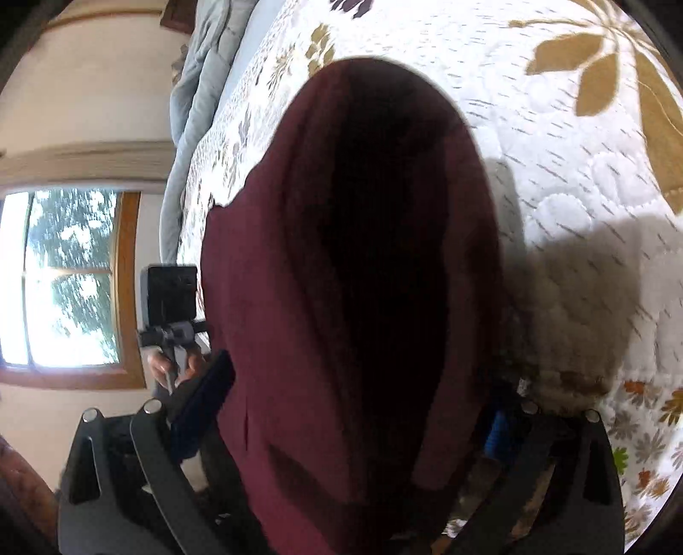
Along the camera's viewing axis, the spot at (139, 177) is 1.26 meters out.
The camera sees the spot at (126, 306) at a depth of 1.33 meters.
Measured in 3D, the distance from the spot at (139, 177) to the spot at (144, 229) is 0.36 meters.
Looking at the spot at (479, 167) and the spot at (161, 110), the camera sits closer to the spot at (479, 167).
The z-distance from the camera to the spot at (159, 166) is 1.35 meters.
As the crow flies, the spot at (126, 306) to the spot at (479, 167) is 1.99 meters.
